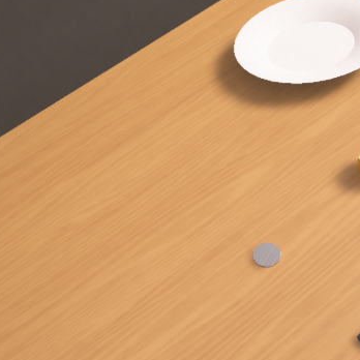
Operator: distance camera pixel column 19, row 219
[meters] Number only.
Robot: 0.385
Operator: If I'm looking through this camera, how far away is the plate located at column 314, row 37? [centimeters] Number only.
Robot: 44.0
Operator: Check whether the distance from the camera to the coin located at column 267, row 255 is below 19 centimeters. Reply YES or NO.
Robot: NO
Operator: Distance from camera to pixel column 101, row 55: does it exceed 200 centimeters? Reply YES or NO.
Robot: NO
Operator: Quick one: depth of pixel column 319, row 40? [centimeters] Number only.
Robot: 43.4
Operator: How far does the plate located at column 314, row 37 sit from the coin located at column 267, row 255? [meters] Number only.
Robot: 0.253
